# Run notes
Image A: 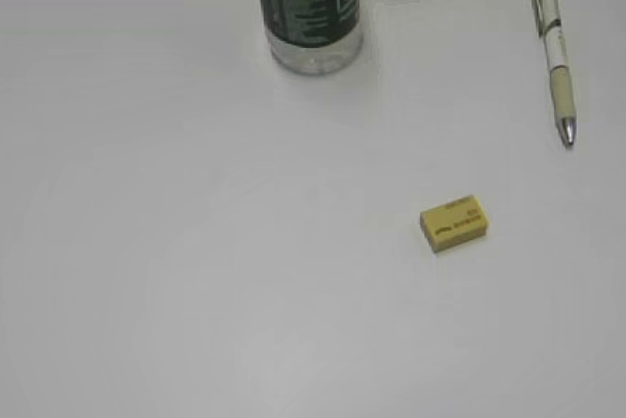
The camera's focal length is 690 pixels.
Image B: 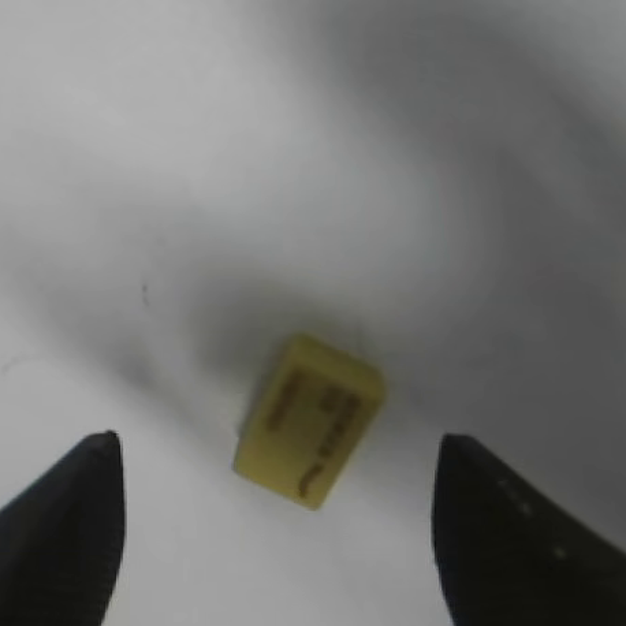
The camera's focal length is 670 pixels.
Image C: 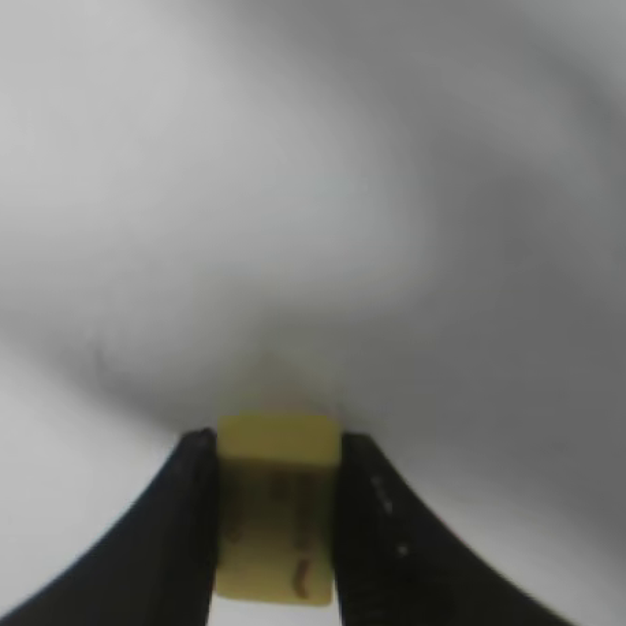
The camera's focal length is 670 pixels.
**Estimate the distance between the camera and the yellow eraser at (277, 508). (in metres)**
0.113 m

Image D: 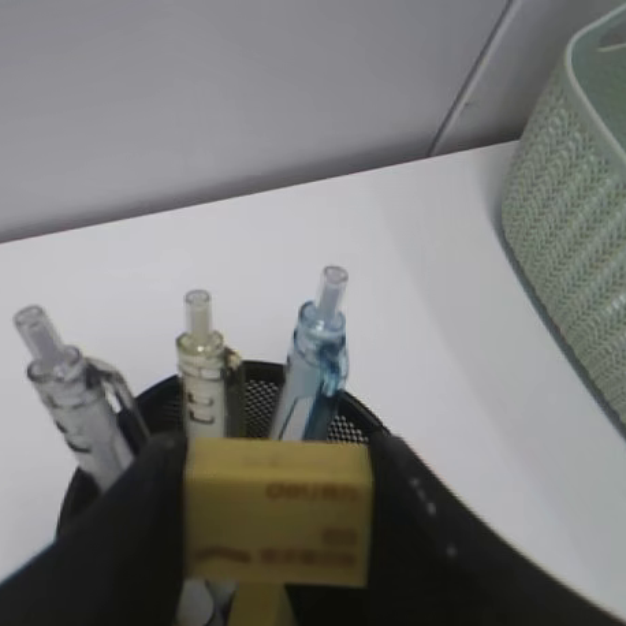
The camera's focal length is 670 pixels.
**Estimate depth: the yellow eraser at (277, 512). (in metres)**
0.105 m

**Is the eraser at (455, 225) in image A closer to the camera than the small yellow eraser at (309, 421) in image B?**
nope

